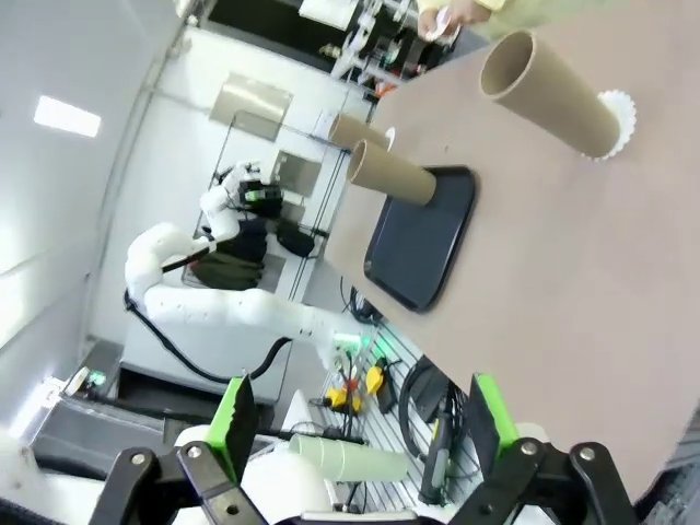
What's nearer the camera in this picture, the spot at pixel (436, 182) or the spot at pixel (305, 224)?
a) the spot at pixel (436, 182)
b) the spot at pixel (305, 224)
a
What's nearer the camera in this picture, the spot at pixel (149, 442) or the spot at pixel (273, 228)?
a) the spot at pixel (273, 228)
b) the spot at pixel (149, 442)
b
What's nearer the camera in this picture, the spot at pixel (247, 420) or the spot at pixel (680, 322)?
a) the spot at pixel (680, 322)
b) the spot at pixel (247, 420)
b
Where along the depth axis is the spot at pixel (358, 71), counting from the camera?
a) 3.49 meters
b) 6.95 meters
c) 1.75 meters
a
